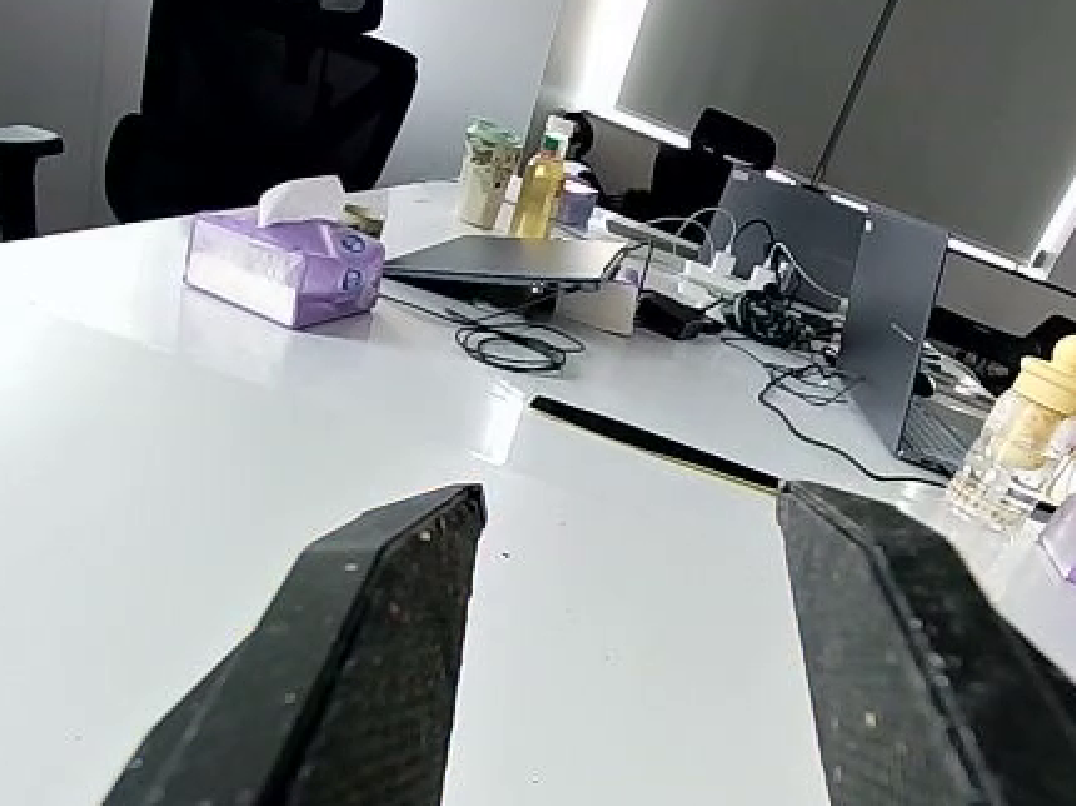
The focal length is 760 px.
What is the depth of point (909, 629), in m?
0.06
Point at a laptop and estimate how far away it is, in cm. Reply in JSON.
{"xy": [927, 436], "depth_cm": 89.9}
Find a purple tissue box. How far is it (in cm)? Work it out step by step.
Pixel: (304, 274)
Edges: (275, 320), (291, 224)
Size in the image = √((291 − 275)² + (320 − 224)²) = 97 px
Real size ≈ 7.4 cm
Depth = focal length × real size ÷ size in the image = 760 × 7.4 ÷ 97 = 58.0 cm
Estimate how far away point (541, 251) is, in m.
0.92
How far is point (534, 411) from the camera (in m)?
0.59
